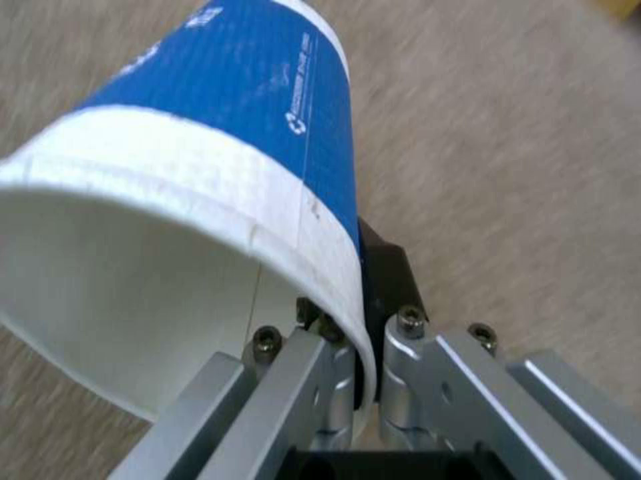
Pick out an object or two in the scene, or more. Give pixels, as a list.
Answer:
- blue paper cup (220, 134)

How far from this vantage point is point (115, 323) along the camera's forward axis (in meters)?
0.137

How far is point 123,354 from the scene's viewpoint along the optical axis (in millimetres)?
137

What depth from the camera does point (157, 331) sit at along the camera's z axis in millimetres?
148
